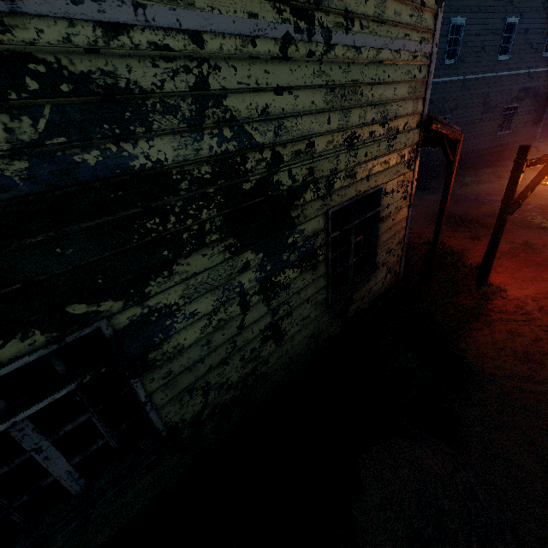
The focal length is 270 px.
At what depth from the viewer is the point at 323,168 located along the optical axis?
10.2 ft

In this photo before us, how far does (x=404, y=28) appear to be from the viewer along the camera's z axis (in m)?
3.42

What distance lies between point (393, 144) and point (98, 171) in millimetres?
3948

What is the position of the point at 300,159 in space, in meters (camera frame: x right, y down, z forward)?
(0.27, -1.18, 2.83)

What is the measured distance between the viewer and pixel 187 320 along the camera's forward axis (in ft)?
7.94

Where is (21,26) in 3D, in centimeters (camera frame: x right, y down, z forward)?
(-117, -115, 127)

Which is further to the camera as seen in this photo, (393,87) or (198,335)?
(393,87)

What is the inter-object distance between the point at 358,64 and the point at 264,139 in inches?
63.8

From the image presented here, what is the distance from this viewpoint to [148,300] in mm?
2127

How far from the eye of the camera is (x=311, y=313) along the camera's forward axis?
3.89 meters

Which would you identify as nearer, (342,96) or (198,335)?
(198,335)

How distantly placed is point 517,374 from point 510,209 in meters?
3.48

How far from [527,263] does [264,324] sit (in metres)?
8.85

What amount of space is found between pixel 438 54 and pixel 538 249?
10860 millimetres

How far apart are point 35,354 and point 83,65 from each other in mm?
1675

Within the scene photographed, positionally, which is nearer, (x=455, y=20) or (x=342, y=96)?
(x=342, y=96)

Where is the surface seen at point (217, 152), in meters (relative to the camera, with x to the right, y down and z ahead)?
(-0.44, -0.95, 2.15)

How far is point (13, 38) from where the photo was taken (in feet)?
4.15

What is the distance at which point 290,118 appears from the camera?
258 cm

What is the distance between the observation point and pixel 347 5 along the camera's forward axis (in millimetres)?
2629

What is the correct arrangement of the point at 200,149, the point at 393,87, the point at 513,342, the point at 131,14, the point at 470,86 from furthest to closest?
1. the point at 470,86
2. the point at 513,342
3. the point at 393,87
4. the point at 200,149
5. the point at 131,14

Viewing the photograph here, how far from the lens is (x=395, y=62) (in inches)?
137

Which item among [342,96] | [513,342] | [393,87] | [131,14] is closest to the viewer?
[131,14]
